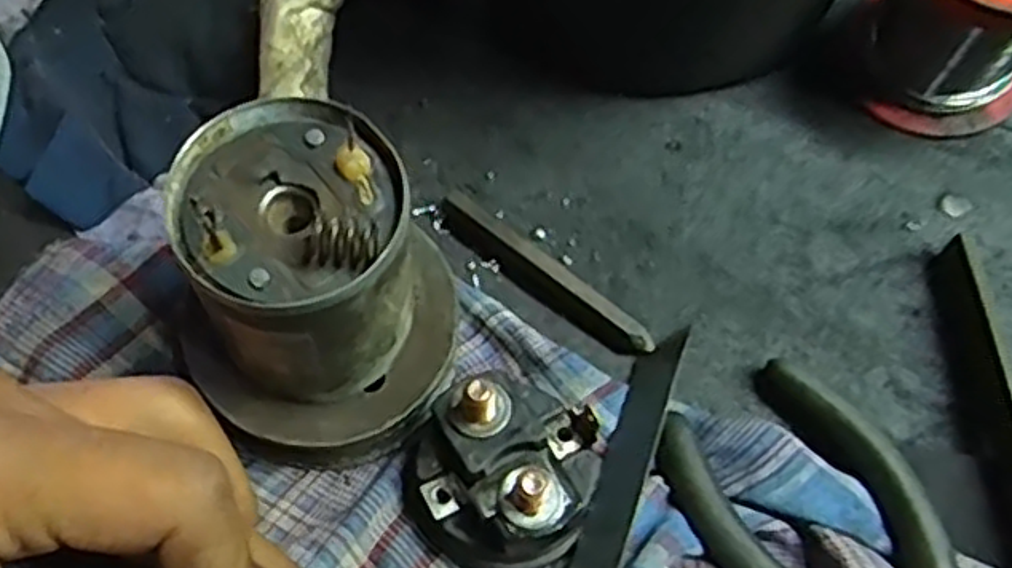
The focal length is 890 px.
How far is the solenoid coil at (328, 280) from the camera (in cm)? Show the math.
Opposite edges: (314, 98), (314, 463)
Physical span ≈ 8.7 cm
Apparent span = 463 - 98 = 365 px
Depth = focal length × physical span / apparent span = 890 × 8.7 / 365 = 21.2 cm
